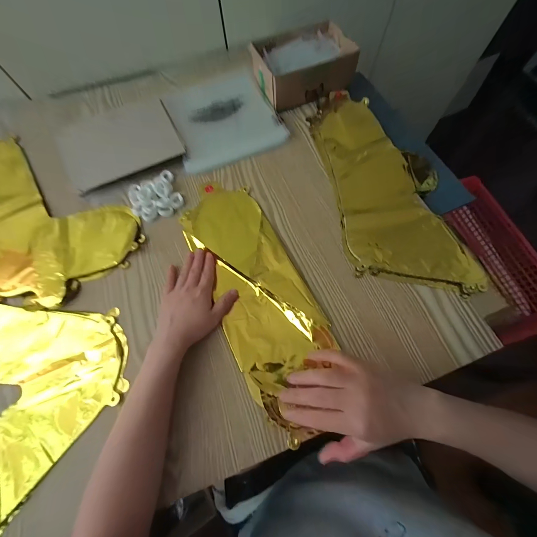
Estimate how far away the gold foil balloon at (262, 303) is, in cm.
38.1
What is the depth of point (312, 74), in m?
0.488
